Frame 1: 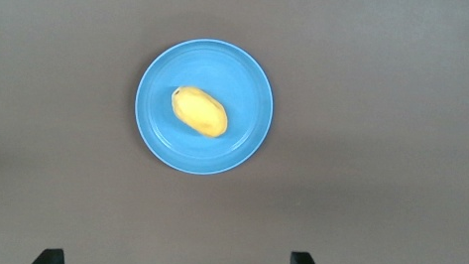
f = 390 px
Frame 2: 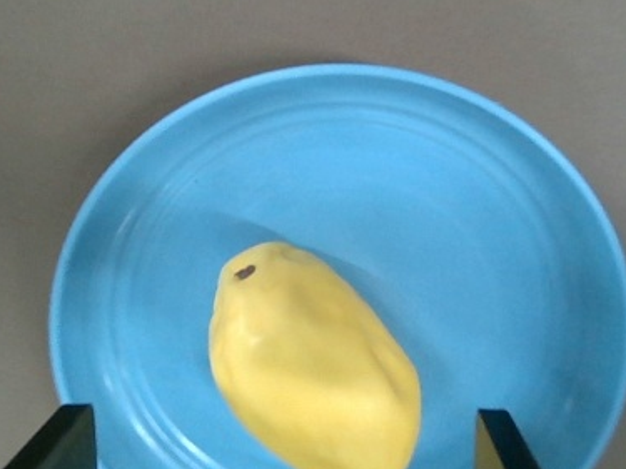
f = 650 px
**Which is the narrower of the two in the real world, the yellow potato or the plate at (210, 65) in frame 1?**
The yellow potato

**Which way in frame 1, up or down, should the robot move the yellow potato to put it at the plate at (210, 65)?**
Up

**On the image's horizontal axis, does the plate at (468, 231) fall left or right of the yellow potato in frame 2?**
Right

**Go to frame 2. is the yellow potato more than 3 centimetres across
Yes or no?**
Yes

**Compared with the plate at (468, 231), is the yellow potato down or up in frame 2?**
Down

